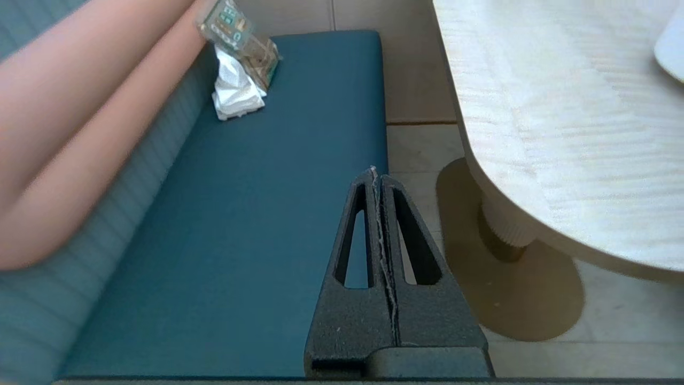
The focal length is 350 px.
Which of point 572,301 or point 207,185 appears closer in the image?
point 207,185

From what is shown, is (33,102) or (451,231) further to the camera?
(451,231)

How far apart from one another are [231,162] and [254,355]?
0.486 m

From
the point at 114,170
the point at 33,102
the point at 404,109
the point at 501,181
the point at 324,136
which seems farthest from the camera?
the point at 404,109

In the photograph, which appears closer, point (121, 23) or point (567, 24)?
point (567, 24)

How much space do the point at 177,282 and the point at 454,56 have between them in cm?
61.0

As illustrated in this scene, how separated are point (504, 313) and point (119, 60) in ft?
3.825

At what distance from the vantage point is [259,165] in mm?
849

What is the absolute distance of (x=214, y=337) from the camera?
563 millimetres

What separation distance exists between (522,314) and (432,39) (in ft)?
3.533

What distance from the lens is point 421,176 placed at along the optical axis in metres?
1.474

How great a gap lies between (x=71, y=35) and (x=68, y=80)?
0.326 feet

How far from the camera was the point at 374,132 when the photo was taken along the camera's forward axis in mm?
909

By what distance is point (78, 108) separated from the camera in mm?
590

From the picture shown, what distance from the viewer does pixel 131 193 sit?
763mm

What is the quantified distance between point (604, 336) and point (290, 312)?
945 millimetres

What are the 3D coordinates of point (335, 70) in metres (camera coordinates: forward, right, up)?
(1.148, -0.028, 0.414)

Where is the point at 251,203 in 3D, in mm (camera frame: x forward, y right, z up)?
(763, -202, -18)

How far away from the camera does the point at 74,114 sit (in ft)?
1.912

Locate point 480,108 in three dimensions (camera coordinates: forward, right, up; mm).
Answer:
(419, 165, 105)

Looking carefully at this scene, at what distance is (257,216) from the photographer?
73.4 centimetres

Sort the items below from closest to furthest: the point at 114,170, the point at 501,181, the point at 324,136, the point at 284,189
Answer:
the point at 501,181 < the point at 114,170 < the point at 284,189 < the point at 324,136

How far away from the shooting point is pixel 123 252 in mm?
719
